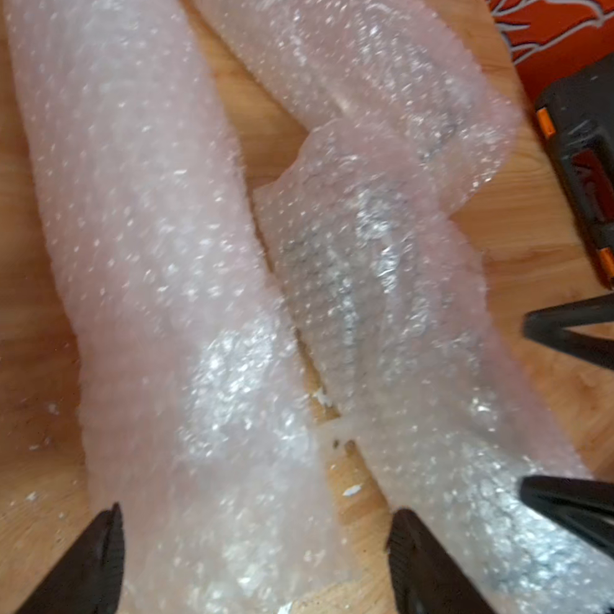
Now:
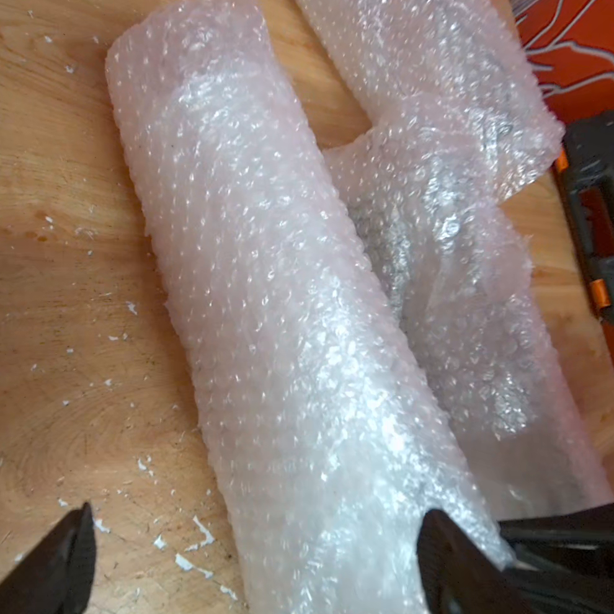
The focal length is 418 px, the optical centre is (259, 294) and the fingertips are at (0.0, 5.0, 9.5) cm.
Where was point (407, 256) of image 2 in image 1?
[351, 295]
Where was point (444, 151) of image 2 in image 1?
[370, 178]
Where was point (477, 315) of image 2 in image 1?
[429, 354]
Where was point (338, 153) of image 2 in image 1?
[268, 191]
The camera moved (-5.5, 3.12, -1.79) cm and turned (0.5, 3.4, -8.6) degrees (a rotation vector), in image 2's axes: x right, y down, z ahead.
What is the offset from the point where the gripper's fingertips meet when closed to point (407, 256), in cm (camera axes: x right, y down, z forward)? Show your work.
In image 1: (351, 295)
Lens distortion: small
Without the rotation = (351, 295) rotated by (-0.5, -3.4, 8.6) degrees = (324, 310)
Parallax in x = 324 - 407 = -83 px
Pixels from centre = 324 - 259 = 65 px
Depth = (focal length * move right - pixels from centre * move ahead) / parallax = (418 * (-5.5) - 65 * (-1.79)) / (-83) = (-2299 - (-116.35)) / (-83) = -2182.65 / (-83) = 26.3 cm
Right of the camera = (x - centre x) * depth / focal length = (407 - 259) * 26.3 / 418 = 9.3 cm
Down from the camera = (y - centre y) * depth / focal length = (256 - 294) * 26.3 / 418 = -2.4 cm
From the fingertips = (right, down, depth) - fingertips = (9.3, -2.4, 26.3) - (0.0, 5.0, 9.5) = (9.3, -7.4, 16.8) cm
Would the fingertips close on that exact spot? no
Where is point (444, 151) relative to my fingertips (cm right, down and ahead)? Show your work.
In image 1: (370, 178)
Lens distortion: small
Without the rotation = (370, 178) rotated by (-0.5, -3.4, 8.6) degrees = (359, 199)
Parallax in x = 359 - 444 = -85 px
Pixels from centre = 359 - 259 = 100 px
Depth = (focal length * move right - pixels from centre * move ahead) / parallax = (418 * (-5.5) - 100 * (-1.79)) / (-85) = (-2299 - (-179)) / (-85) = -2120 / (-85) = 24.9 cm
Right of the camera ≈ 11.0 cm
Down from the camera ≈ -8.0 cm
From the fingertips = (right, down, depth) - fingertips = (11.0, -8.0, 24.9) - (0.0, 5.0, 9.5) = (11.0, -13.0, 15.4) cm
Would the fingertips close on that exact spot? no
